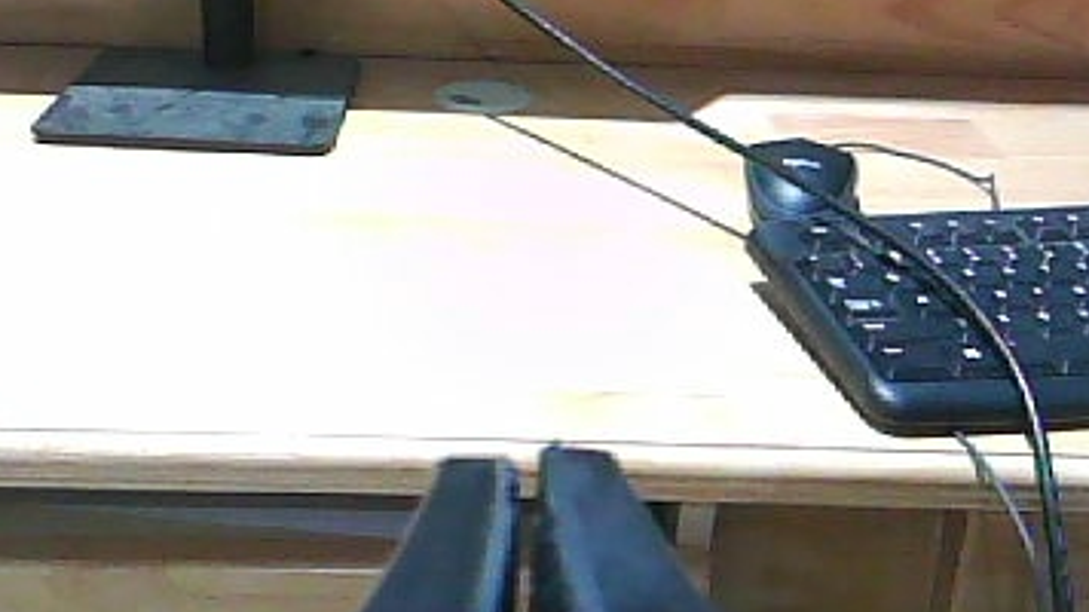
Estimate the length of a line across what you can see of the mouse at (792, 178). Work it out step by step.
Real size ≈ 5.9 cm
Endpoints: (747, 185), (856, 169)
Size in the image = √((856 - 747)² + (185 - 169)²) = 110 px
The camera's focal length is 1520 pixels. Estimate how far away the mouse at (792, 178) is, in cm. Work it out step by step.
Distance from the camera = focal length · real size / size in the image = 1520 · 5.9 / 110 = 81.5 cm
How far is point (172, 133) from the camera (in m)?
0.885
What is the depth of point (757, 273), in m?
0.753
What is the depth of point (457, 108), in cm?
97.5
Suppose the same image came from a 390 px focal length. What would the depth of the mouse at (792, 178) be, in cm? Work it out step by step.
Distance from the camera = focal length · real size / size in the image = 390 · 5.9 / 110 = 20.9 cm
